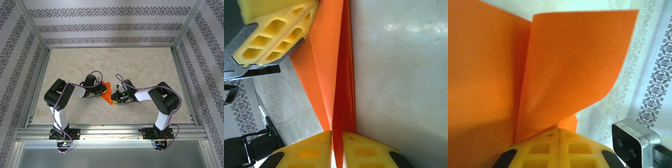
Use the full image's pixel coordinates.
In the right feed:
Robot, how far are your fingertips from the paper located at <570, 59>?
0.055 m

